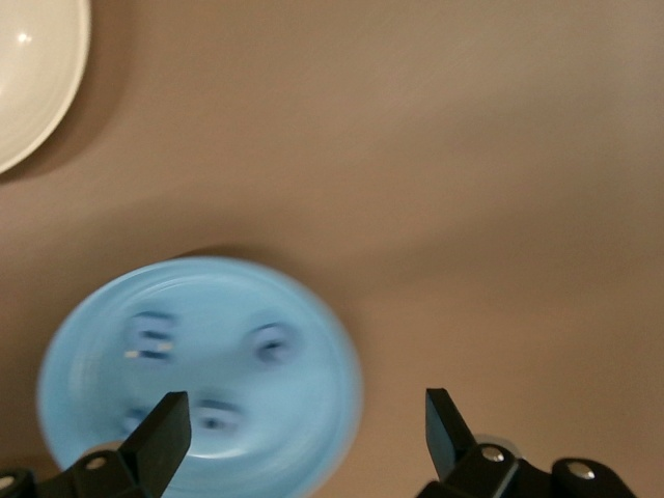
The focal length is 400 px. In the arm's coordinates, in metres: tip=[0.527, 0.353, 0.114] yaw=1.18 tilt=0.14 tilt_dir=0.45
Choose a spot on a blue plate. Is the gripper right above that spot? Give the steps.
Blue plate: at (224, 331)
Going straight down, the gripper lands at: (299, 307)
Error right in the picture ~ -0.051 m
Error up in the picture ~ -0.017 m
Picture right, in the arm's axes = (cos(yaw), sin(yaw)) = (cos(1.18), sin(1.18)) = (0.381, 0.925)
Picture up, in the arm's axes = (-sin(yaw), cos(yaw)) = (-0.925, 0.381)
Move = error right * picture right + error up * picture up = -0.051 * (0.381, 0.925) + (-0.017) * (-0.925, 0.381) = (-0.004, -0.054) m
New position = tip + move = (0.527, 0.353) + (-0.004, -0.054) = (0.523, 0.299) m
Distance to move = sqrt((-0.004)**2 + (-0.054)**2) = 0.054 m
Lined up (within 0.02 m)? 0.054 >= 0.02, so no
